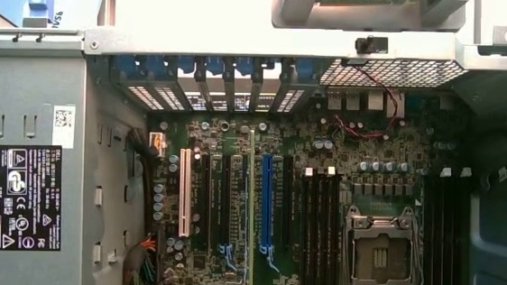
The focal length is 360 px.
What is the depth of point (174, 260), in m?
0.36
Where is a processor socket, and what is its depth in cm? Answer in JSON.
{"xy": [382, 253], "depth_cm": 35.6}
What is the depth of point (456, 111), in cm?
36.0
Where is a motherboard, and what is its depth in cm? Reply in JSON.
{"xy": [321, 215], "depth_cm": 35.7}
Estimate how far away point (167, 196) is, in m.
0.36
